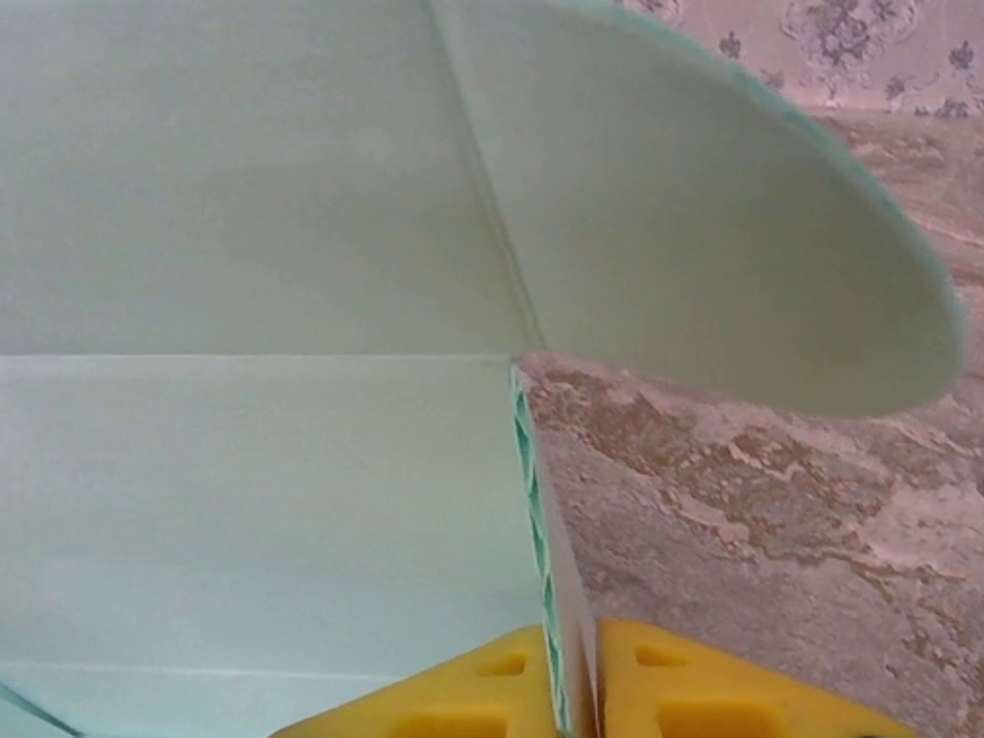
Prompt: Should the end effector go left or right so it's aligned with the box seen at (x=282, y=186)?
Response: Left

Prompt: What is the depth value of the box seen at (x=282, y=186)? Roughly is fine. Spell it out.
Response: Sixty millimetres

